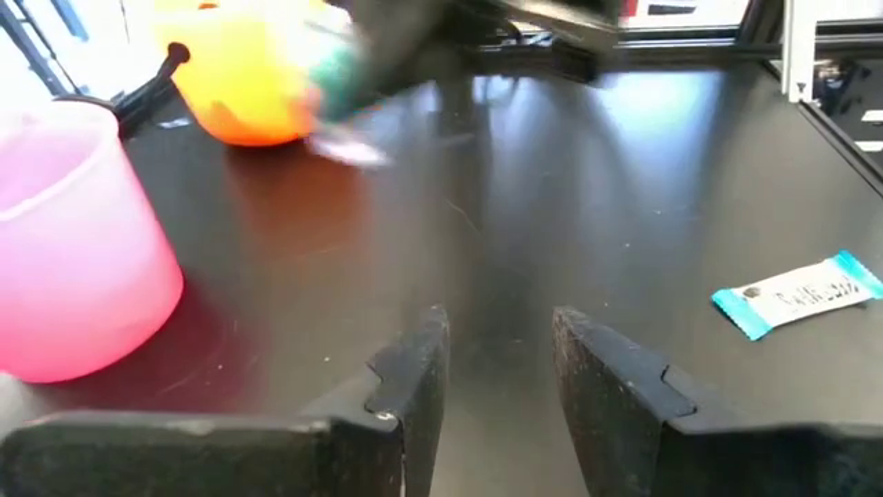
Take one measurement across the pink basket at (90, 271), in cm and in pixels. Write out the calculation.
True span ≈ 16.1 cm
Opposite edges: (91, 105), (91, 372)
Span in pixels = 372 - 105 = 267 px
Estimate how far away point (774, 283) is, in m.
0.270
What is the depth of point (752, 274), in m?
0.288
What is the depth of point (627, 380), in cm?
6.9
